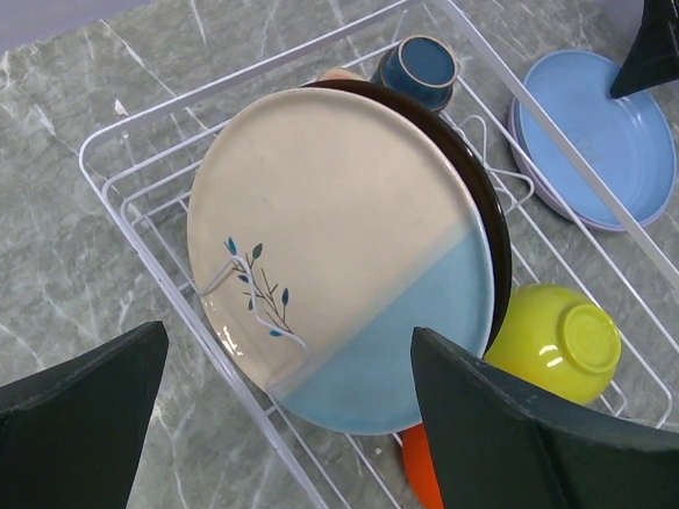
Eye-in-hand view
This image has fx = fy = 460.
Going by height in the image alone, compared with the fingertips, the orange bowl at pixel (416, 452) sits lower.
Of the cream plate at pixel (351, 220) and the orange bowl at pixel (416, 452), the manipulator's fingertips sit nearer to the cream plate.
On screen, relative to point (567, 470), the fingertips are higher.
